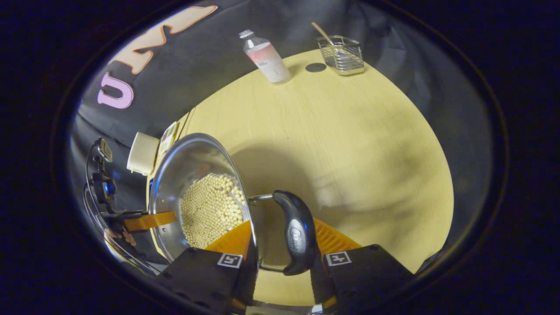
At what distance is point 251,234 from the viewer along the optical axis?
105mm

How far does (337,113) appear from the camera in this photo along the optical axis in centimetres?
23.7

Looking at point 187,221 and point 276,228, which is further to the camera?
point 187,221

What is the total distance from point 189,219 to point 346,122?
392mm

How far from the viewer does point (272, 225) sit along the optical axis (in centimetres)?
21.5

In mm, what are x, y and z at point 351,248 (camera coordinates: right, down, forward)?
(51, 70, 71)

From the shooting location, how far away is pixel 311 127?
251mm

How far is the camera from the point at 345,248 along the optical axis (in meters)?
0.07

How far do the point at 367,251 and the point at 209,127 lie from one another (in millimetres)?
476

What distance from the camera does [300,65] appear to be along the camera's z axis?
33.0 centimetres

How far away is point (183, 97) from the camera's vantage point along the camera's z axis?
1.499 feet

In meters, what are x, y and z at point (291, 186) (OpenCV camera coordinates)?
(0.019, 0.049, 0.232)

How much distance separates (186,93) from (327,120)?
58.9 cm

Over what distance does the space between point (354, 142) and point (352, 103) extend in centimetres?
9.6

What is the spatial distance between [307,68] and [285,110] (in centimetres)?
18.4

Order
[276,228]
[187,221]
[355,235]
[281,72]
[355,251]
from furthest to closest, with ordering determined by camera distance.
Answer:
[281,72], [187,221], [276,228], [355,235], [355,251]

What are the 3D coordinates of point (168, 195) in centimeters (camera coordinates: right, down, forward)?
(-26.7, 9.3, 24.9)

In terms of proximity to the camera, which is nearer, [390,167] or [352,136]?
[390,167]

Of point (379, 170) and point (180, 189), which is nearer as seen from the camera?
point (379, 170)

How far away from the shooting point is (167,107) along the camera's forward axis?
476mm

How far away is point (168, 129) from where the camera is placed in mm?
557

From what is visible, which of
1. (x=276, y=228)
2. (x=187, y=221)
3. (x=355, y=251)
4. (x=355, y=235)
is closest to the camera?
(x=355, y=251)

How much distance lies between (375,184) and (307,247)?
15.8cm
